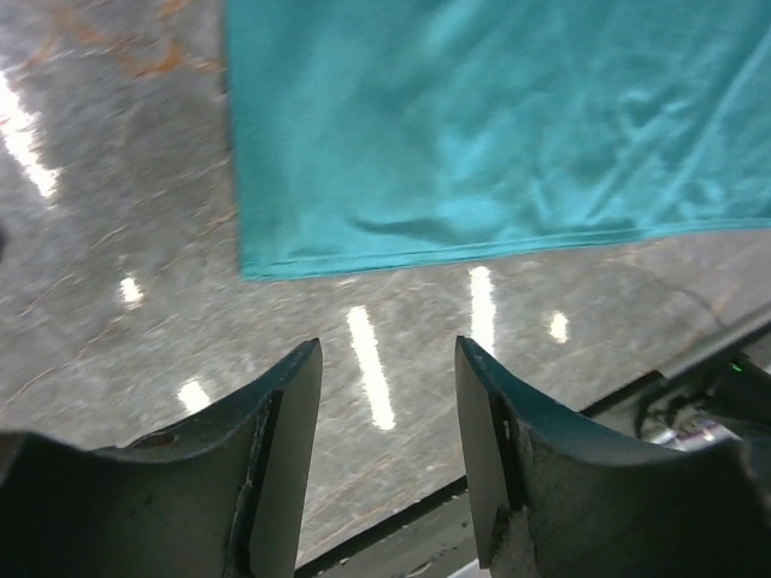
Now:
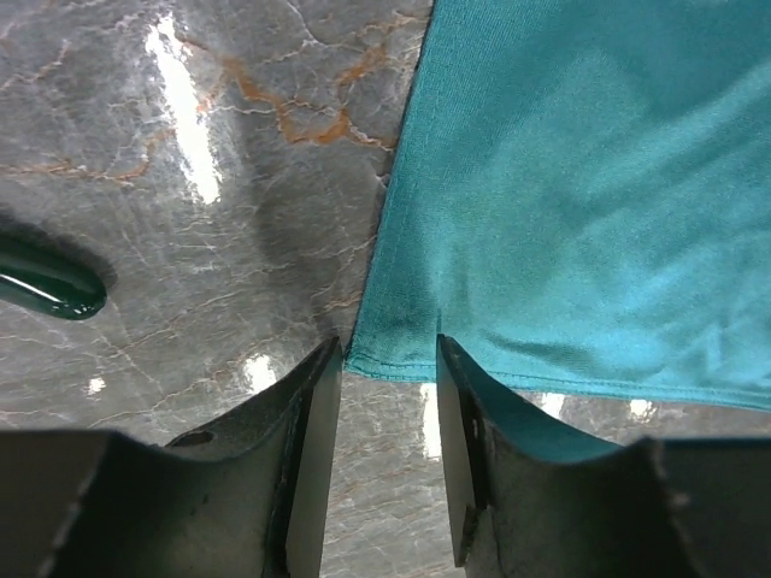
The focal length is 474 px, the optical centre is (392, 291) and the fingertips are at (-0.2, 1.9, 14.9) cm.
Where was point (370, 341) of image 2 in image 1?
[256, 246]
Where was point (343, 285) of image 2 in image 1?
[219, 201]
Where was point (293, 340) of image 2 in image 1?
[189, 262]
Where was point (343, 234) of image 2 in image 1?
[205, 153]
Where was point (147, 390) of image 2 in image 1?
[66, 341]
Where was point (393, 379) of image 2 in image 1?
[286, 278]
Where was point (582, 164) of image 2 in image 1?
[383, 56]
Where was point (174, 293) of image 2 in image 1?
[65, 238]
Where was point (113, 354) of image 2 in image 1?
[24, 311]
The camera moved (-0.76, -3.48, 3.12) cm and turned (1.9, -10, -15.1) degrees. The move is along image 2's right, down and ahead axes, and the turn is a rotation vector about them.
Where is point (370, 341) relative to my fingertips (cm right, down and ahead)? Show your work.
Match in image 1: (256, 246)
Lens distortion: small
Without the rotation = (256, 246) rotated by (-1.9, 10, 15.1) degrees = (355, 241)
Parallax in y = 241 - 341 = -100 px
Pixels from centre = 241 - 291 = -50 px
Depth = (focal length * move down - pixels from centre * move ahead) / parallax = (474 * (-3.48) - (-50) * 3.12) / (-100) = (-1649.52 - (-156)) / (-100) = -1493.52 / (-100) = 14.9 cm
Right of the camera = (x - centre x) * depth / focal length = (370 - 392) * 14.9 / 474 = -0.7 cm
Down from the camera = (y - centre y) * depth / focal length = (341 - 291) * 14.9 / 474 = 1.6 cm
Offset = (right, down, depth) - fingertips = (-0.7, 1.6, 14.9) - (-0.2, 1.9, 14.9) = (-0.5, -0.3, 0.0) cm
Between the fingers? yes
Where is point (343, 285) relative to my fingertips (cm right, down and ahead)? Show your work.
Match in image 1: (219, 201)
Lens distortion: small
Without the rotation = (219, 201) rotated by (-1.9, 10, 15.1) degrees = (333, 191)
Parallax in y = 191 - 285 = -94 px
Pixels from centre = 191 - 291 = -100 px
Depth = (focal length * move down - pixels from centre * move ahead) / parallax = (474 * (-3.48) - (-100) * 3.12) / (-94) = (-1649.52 - (-312)) / (-94) = -1337.52 / (-94) = 14.2 cm
Right of the camera = (x - centre x) * depth / focal length = (343 - 392) * 14.2 / 474 = -1.5 cm
Down from the camera = (y - centre y) * depth / focal length = (285 - 291) * 14.2 / 474 = -0.2 cm
Offset = (right, down, depth) - fingertips = (-1.5, -0.2, 14.2) - (-0.2, 1.9, 14.9) = (-1.3, -2.1, -0.7) cm
Between the fingers? maybe
